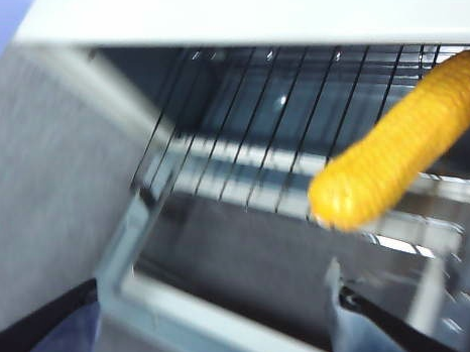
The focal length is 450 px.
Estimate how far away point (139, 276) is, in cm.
44.1
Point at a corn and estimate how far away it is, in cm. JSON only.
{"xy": [367, 179], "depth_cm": 23.2}
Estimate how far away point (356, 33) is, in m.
0.178
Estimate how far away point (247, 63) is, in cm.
44.5
